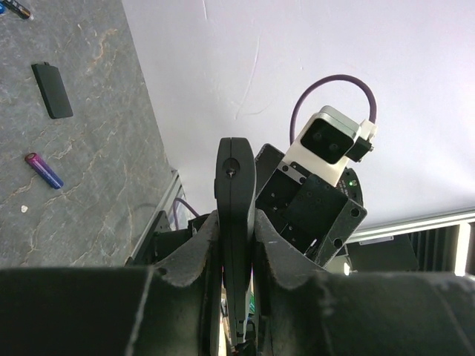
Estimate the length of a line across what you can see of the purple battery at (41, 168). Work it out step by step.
Physical size ≈ 4.3 cm
Edge pixels: (29, 154), (60, 188)
Size in pixels = √((60 − 29)² + (188 − 154)²) = 46 px
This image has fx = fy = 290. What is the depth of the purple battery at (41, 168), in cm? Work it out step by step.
Depth = focal length × physical size / size in pixels = 290 × 4.3 / 46 = 27.1 cm
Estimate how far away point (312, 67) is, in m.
0.698
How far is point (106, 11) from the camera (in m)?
0.507
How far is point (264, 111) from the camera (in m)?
0.736
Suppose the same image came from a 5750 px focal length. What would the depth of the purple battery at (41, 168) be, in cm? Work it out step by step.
Depth = focal length × physical size / size in pixels = 5750 × 4.3 / 46 = 537.5 cm
